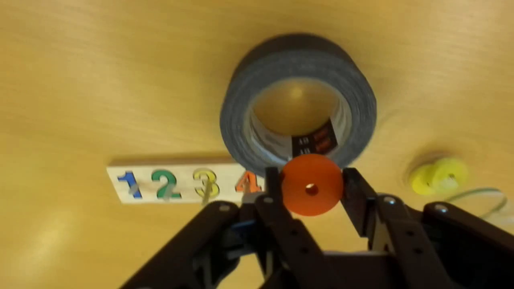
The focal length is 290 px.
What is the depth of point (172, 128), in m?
0.29
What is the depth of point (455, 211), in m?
0.12
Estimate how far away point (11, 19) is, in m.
0.24
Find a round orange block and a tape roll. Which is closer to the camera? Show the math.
Round orange block: at (311, 173), depth ≈ 16.1 cm
Tape roll: at (297, 56), depth ≈ 19.7 cm
Depths: 16.1 < 19.7
Closer: round orange block
